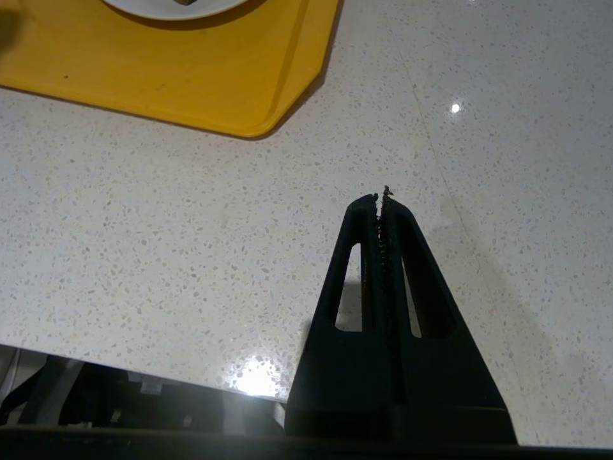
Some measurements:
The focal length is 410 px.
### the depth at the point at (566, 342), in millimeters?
307 mm

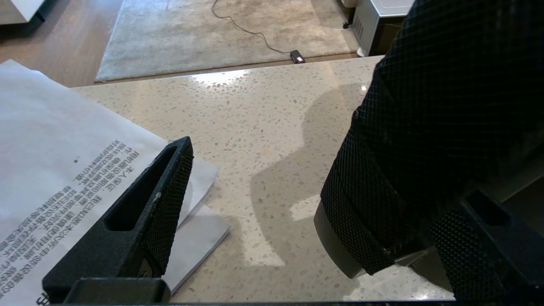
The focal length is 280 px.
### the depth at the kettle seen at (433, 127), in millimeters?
51 mm

